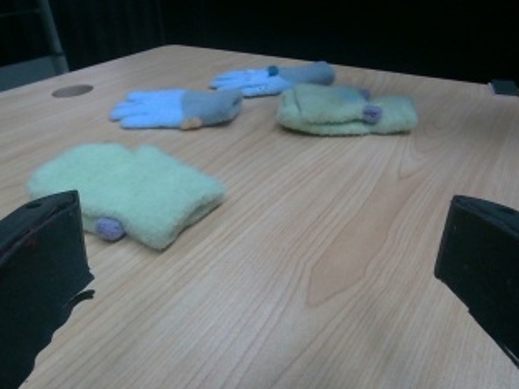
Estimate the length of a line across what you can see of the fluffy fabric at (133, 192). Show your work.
Real span ≈ 10.8 cm
Opposite edges: (40, 168), (207, 211)
Span in pixels = sqrt((207 - 40)^2 + (211 - 168)^2) = 172 px
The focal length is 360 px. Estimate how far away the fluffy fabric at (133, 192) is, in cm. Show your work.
Depth = focal length * real span / span in pixels = 360 * 10.8 / 172 = 22.6 cm
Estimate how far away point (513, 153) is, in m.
0.26
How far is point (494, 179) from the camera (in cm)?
23.4
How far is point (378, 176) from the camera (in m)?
0.24
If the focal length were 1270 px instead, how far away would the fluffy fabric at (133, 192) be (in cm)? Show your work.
Depth = focal length * real span / span in pixels = 1270 * 10.8 / 172 = 79.7 cm
